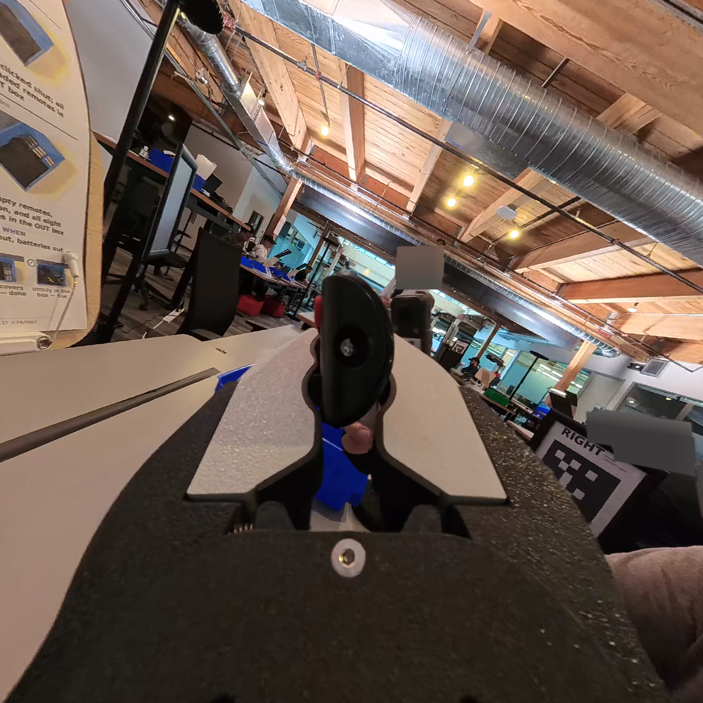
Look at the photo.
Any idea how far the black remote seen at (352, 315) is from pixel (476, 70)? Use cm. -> About 275.2 cm apart.
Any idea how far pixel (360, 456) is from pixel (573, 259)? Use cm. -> About 527.2 cm apart.
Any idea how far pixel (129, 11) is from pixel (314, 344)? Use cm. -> About 615.7 cm apart.
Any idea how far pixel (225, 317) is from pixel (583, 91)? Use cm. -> About 347.1 cm apart.
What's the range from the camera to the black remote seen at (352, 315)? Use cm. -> Looks like 8.4 cm.
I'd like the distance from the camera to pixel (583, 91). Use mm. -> Approximately 2516 mm.
